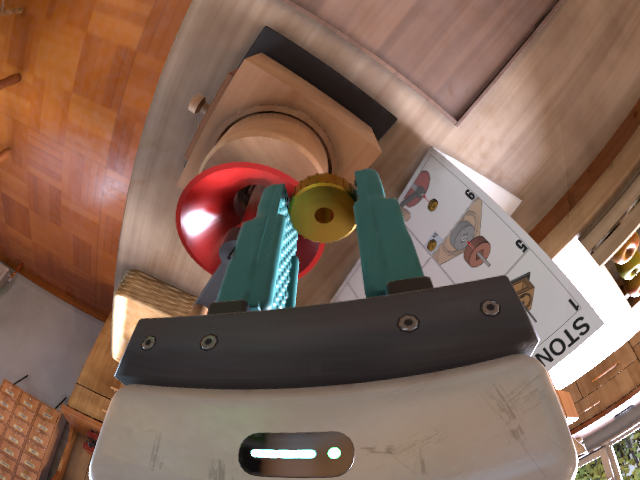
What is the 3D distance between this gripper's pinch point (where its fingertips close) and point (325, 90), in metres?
0.25

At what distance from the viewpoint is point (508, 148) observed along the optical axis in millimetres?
387

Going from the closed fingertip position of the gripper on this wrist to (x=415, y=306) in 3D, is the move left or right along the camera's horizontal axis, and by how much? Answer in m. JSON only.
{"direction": "right", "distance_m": 0.018}

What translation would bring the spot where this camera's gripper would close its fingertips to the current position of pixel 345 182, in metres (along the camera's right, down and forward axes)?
(0.009, -0.007, -0.014)

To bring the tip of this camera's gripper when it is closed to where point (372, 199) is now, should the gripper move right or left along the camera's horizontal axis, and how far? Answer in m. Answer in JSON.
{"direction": "right", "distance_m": 0.018}

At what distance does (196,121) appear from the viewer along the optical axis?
37.6 centimetres

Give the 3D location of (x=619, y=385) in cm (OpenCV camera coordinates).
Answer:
(182.3, 88.6, 116.8)

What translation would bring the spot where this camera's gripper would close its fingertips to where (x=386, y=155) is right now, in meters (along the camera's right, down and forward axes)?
(0.086, -0.094, 0.252)

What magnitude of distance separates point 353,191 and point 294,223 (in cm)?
3.0

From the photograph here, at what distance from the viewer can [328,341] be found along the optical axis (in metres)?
0.06

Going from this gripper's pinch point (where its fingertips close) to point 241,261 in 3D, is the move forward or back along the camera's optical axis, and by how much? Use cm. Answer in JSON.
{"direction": "back", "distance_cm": 5.0}

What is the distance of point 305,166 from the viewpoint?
0.812 ft

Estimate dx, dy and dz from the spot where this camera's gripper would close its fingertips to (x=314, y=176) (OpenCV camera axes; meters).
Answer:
(-0.005, -0.010, -0.014)

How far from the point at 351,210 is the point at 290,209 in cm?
2.7

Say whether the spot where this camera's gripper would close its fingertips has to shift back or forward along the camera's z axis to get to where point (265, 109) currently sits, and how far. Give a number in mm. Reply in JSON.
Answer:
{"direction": "forward", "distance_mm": 120}

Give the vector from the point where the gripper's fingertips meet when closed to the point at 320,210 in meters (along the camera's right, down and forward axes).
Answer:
(-0.002, 0.004, 0.000)

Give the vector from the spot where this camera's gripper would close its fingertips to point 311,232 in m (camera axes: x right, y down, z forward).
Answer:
(-0.006, 0.015, -0.005)

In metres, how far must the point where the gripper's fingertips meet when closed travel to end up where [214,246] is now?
0.13

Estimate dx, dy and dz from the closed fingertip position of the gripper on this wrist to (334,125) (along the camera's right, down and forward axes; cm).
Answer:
(1.2, -9.0, 13.6)

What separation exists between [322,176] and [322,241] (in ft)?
0.10
